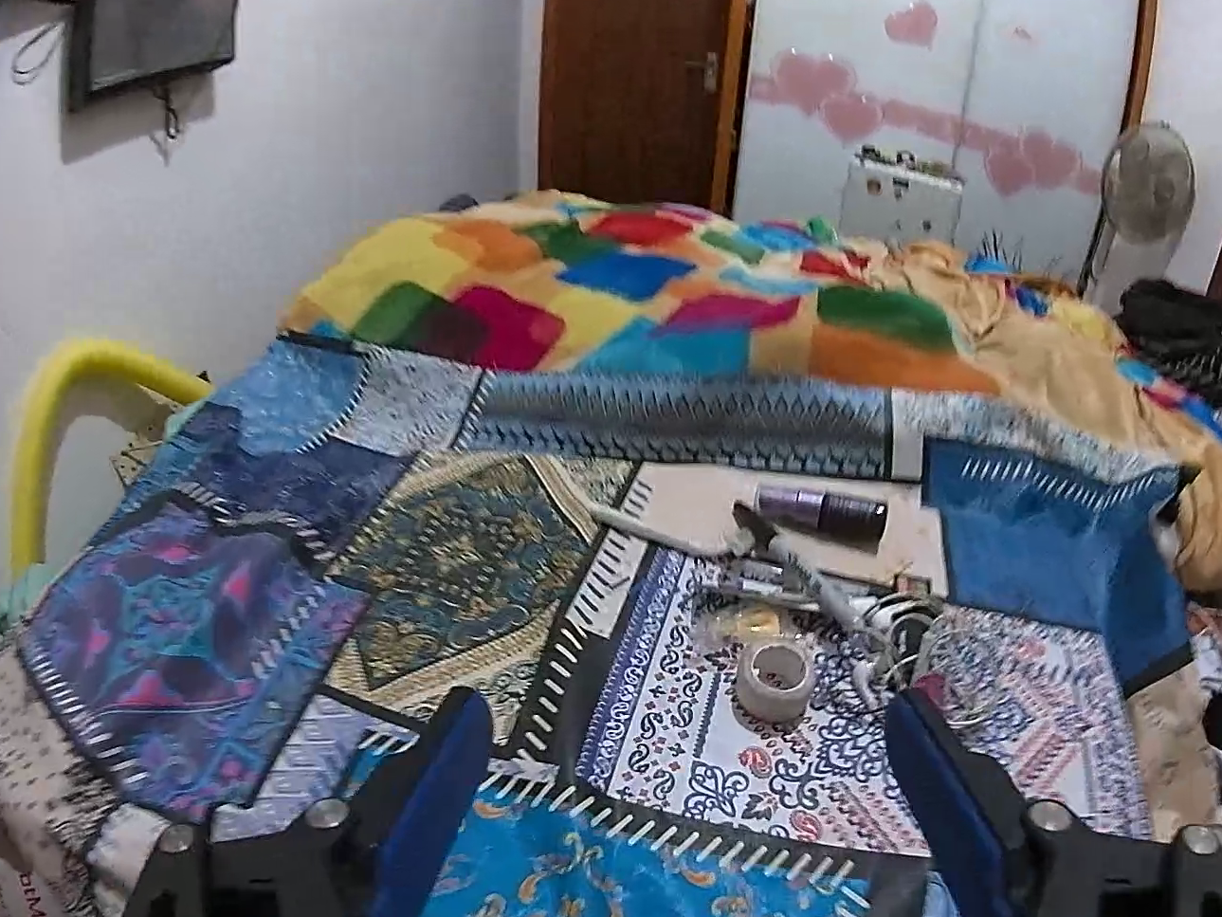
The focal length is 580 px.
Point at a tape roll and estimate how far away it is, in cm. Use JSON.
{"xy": [775, 679], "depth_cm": 28.5}
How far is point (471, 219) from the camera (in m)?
0.666
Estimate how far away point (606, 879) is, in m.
0.209
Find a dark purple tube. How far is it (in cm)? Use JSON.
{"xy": [818, 504], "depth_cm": 35.7}
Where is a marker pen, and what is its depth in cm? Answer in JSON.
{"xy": [803, 566], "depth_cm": 32.3}
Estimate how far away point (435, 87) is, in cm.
140.8
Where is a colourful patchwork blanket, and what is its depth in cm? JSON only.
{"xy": [647, 302], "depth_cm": 60.2}
